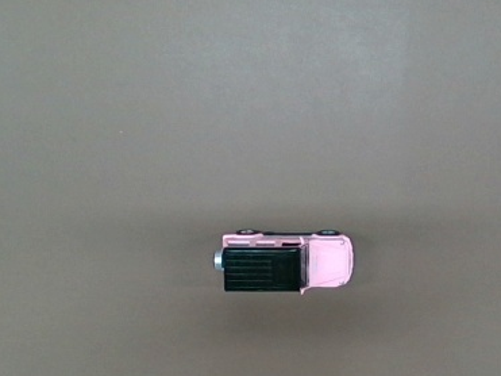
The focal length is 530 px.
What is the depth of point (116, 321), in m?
0.545
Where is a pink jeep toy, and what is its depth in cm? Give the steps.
Position in the image: (257, 260)
Edges: (214, 261), (353, 261)
Apparent size = 353 - 214 = 139 px
True size ≈ 13.0 cm
Depth = focal length * true size / apparent size = 530 * 13.0 / 139 = 49.6 cm
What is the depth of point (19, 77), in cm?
49.9
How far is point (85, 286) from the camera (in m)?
0.537
